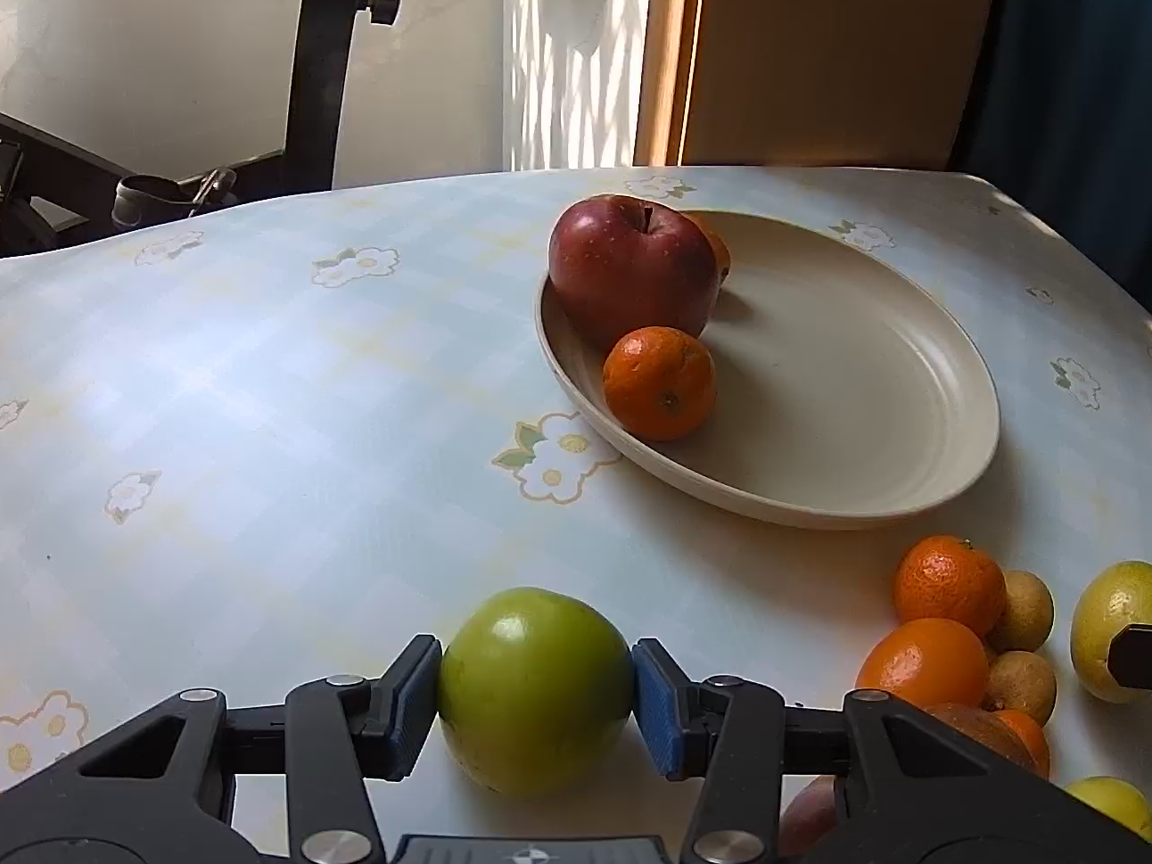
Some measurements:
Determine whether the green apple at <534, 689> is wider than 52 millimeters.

nope

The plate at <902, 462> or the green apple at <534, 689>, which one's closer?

green apple

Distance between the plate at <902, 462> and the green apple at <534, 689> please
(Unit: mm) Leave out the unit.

182

